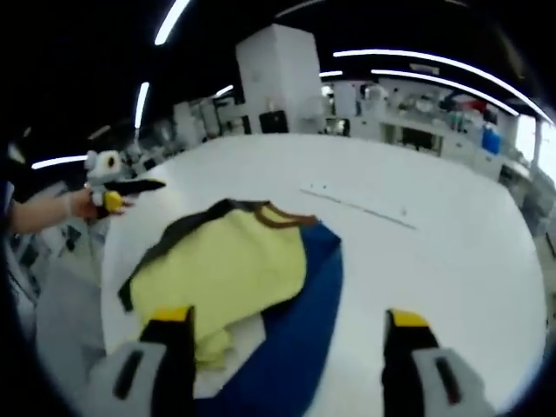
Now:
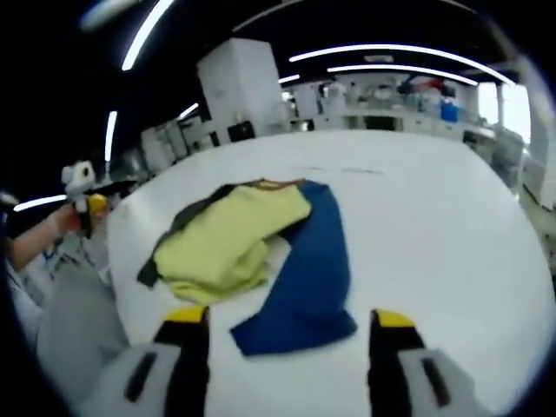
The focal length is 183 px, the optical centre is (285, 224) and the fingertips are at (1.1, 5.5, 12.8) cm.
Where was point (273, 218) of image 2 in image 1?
[259, 280]
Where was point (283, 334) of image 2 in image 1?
out of view
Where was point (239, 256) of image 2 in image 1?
[203, 335]
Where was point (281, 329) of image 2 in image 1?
out of view
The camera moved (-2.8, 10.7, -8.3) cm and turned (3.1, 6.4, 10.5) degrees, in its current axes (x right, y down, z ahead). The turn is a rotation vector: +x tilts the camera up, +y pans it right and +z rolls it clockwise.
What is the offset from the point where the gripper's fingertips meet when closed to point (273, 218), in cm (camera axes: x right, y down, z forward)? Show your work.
In image 1: (259, 280)
Lens distortion: small
Corrected for the turn = (259, 280) rotated by (-3.1, -6.4, -10.5) degrees = (249, 298)
Shift in y = 298 - 218 = 80 px
Pixels from centre = 298 - 224 = 74 px
Depth = (focal length * move down - pixels from centre * move ahead) / shift = (183 * 10.7 - 74 * (-8.3)) / 80 = (1958.1 - (-614.2)) / 80 = 2572.3 / 80 = 32.2 cm
Right of the camera = (x - centre x) * depth / focal length = (273 - 285) * 32.2 / 183 = -2.1 cm
Down from the camera = (y - centre y) * depth / focal length = (218 - 224) * 32.2 / 183 = -1.1 cm
Offset = (right, down, depth) - fingertips = (-2.1, -1.1, 32.2) - (1.1, 5.5, 12.8) = (-3.2, -6.6, 19.4) cm
Between the fingers? no
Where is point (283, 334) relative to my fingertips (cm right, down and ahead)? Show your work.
In image 1: out of view, so can't triangulate
Depth by eye: about 14.6 cm
Right of the camera: about -0.2 cm
Down from the camera: about 10.2 cm
Offset = (right, down, depth) - fingertips = (-0.2, 10.2, 14.6) - (1.1, 5.5, 12.8) = (-1.3, 4.7, 1.8) cm
Between the fingers? no
